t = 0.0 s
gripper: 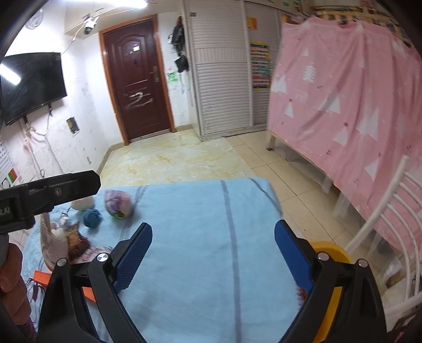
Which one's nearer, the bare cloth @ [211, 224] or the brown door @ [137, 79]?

the bare cloth

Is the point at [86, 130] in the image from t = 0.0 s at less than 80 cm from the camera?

no

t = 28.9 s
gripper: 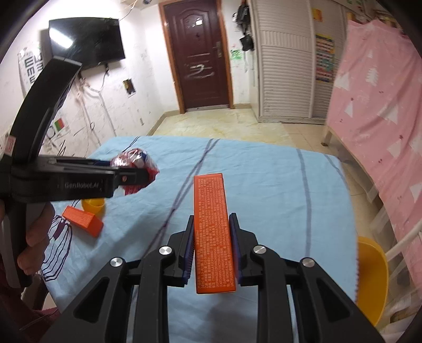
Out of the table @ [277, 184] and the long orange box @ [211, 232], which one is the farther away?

the table

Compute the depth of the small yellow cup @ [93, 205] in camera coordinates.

21 cm

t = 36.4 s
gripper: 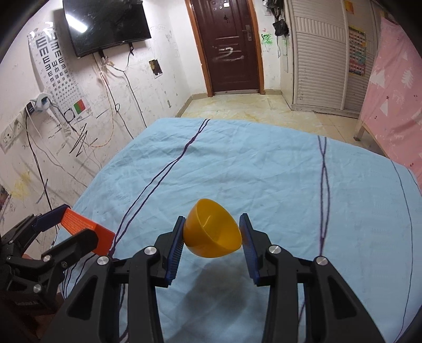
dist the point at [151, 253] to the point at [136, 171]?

18 cm

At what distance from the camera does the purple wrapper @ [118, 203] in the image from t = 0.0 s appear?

23 cm

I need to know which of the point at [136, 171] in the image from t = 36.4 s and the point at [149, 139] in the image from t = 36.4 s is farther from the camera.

the point at [149, 139] in the image from t = 36.4 s

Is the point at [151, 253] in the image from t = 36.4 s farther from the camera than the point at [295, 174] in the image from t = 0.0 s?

no

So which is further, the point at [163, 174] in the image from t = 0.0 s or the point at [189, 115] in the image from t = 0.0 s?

the point at [189, 115] in the image from t = 0.0 s

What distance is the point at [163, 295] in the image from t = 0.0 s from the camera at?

15 cm

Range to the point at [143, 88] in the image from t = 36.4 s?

124 cm

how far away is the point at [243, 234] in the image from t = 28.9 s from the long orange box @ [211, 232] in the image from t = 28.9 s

2 cm

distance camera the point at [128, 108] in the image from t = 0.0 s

210 cm

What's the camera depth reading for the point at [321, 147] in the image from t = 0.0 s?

106 cm

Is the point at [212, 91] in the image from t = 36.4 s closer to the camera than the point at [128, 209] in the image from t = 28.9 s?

no

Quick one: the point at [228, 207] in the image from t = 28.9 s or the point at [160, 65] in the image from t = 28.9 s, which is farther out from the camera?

the point at [160, 65] in the image from t = 28.9 s

